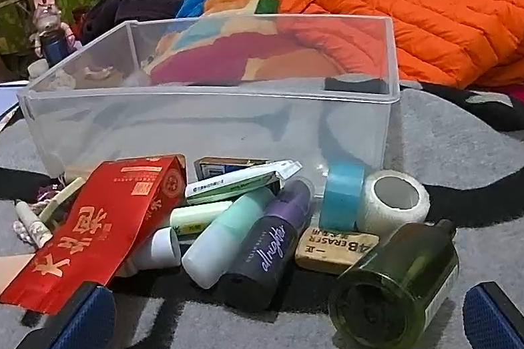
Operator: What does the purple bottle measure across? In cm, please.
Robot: ~2.3cm
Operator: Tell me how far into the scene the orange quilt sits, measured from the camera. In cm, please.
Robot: ~51.8cm
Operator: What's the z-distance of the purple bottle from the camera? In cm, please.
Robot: ~17.5cm
